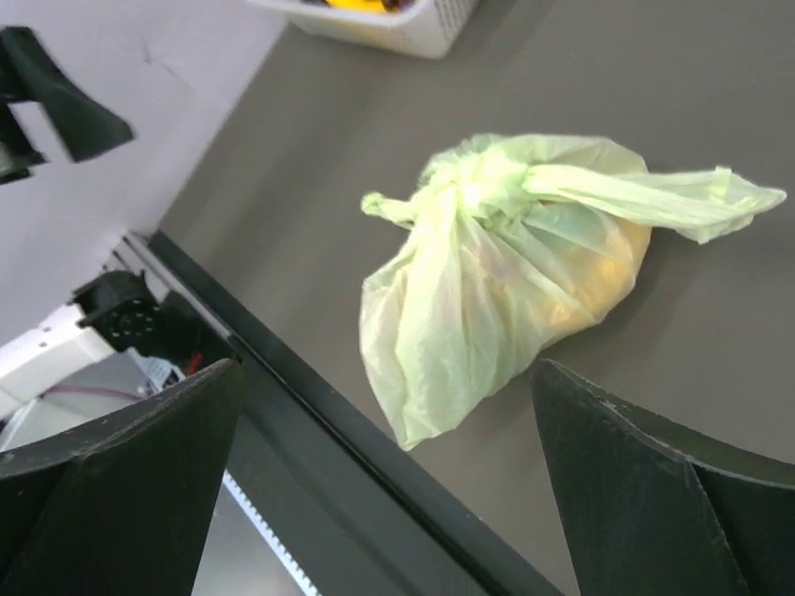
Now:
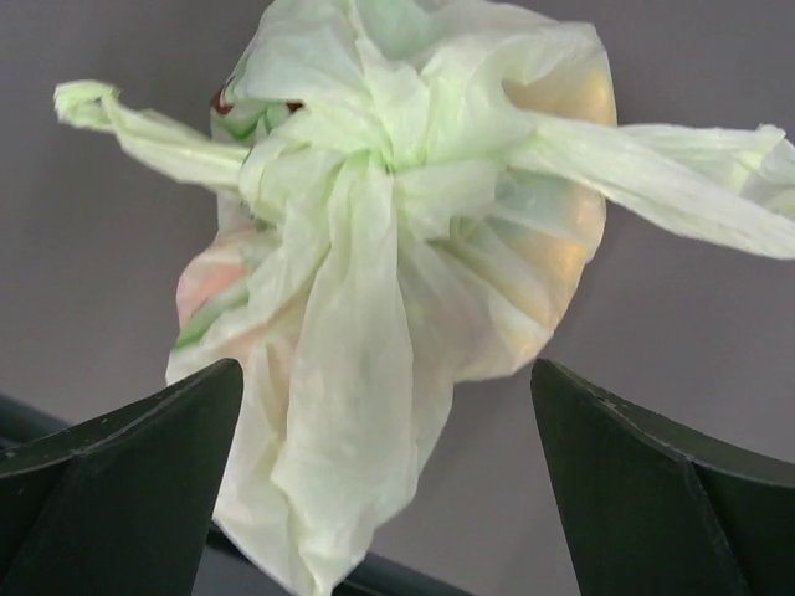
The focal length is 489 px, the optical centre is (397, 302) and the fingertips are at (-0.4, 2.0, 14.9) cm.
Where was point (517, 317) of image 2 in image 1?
[541, 278]
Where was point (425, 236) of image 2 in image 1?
[471, 213]
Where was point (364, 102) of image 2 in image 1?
[454, 166]
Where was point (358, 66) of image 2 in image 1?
[458, 156]
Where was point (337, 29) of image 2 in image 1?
[457, 147]
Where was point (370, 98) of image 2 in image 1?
[457, 164]
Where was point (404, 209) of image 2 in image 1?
[461, 200]
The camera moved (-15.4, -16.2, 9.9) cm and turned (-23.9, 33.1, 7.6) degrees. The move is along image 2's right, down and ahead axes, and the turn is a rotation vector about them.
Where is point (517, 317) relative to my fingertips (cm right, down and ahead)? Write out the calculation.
In image 1: (541, 278)
Lens distortion: small
With the camera's turn undone = (541, 278) rotated by (23.9, -33.1, -7.6) degrees = (225, 48)
Disparity in x = 225 - 517 = -292 px
Pixels from centre = 225 - 397 = -172 px
Depth = (focal length · move right - pixels from centre · move ahead) / disparity = (489 · (-15.4) - (-172) · 9.9) / (-292) = (-7530.6 - (-1702.8)) / (-292) = -5827.8 / (-292) = 20.0 cm
Right of the camera = (x - centre x) · depth / focal length = (517 - 397) · 20.0 / 489 = 4.9 cm
Down from the camera = (y - centre y) · depth / focal length = (317 - 302) · 20.0 / 489 = 0.6 cm
From the fingertips = (right, down, depth) - fingertips = (4.9, 0.6, 20.0) - (-0.4, 2.0, 14.9) = (5.3, -1.4, 5.1) cm
If I closed now, would that point be between the fingertips? no
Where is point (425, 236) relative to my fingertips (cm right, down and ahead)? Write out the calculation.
In image 1: (471, 213)
Lens distortion: small
With the camera's turn undone = (471, 213) rotated by (23.9, -33.1, -7.6) degrees = (119, -51)
Disparity in x = 119 - 425 = -306 px
Pixels from centre = 119 - 397 = -278 px
Depth = (focal length · move right - pixels from centre · move ahead) / disparity = (489 · (-15.4) - (-278) · 9.9) / (-306) = (-7530.6 - (-2752.2)) / (-306) = -4778.4 / (-306) = 15.6 cm
Right of the camera = (x - centre x) · depth / focal length = (425 - 397) · 15.6 / 489 = 0.9 cm
Down from the camera = (y - centre y) · depth / focal length = (236 - 302) · 15.6 / 489 = -2.1 cm
From the fingertips = (right, down, depth) - fingertips = (0.9, -2.1, 15.6) - (-0.4, 2.0, 14.9) = (1.3, -4.1, 0.7) cm
If I closed now, would that point be between the fingertips? no
